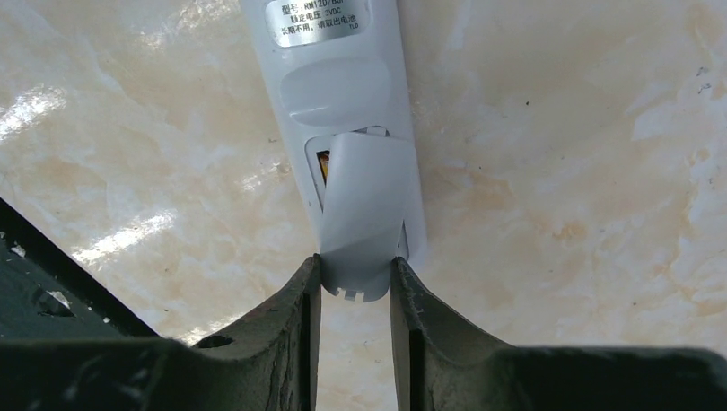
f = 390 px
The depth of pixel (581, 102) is 14 cm.
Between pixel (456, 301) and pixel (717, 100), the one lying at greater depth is pixel (456, 301).
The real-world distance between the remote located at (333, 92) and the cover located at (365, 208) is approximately 4 cm.
